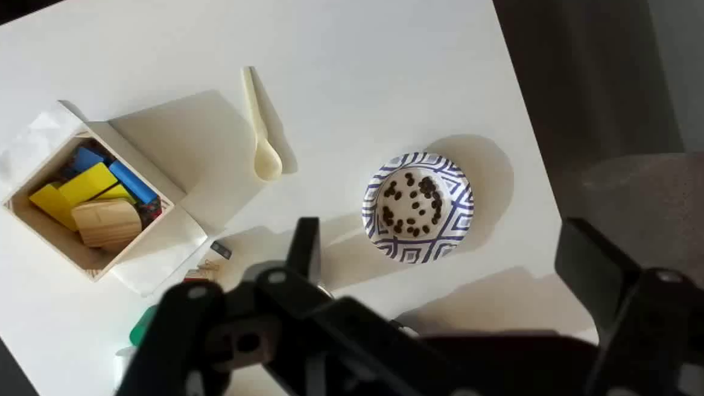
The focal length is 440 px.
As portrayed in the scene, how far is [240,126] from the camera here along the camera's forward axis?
0.567m

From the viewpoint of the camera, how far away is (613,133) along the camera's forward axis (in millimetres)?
1260

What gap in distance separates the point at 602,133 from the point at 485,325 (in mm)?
864

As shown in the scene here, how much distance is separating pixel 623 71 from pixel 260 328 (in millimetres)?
1409

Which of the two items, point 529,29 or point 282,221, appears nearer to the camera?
point 282,221

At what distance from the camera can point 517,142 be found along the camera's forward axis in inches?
24.39

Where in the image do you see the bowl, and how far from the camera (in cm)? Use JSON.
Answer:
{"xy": [459, 212], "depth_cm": 60.0}

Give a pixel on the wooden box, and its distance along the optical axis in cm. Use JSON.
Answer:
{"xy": [144, 170], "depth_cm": 52.3}

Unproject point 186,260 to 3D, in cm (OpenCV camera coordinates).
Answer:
(-21.9, 8.2, 58.6)

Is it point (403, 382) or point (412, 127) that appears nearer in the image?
point (403, 382)

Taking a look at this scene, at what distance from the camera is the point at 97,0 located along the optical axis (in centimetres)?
51.6

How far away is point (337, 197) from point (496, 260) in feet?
0.836

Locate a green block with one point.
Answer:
(141, 326)

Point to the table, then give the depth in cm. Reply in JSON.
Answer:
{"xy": [356, 64], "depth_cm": 57.0}

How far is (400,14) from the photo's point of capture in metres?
0.565

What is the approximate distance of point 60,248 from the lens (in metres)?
0.505

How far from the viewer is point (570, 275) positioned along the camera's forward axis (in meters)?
0.151

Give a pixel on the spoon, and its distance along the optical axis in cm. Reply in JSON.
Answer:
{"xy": [259, 122], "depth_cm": 56.3}

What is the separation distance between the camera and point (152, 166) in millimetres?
555

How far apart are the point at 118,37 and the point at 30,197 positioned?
0.214 metres

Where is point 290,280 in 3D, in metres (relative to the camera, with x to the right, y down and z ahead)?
(-0.016, 0.021, 0.115)
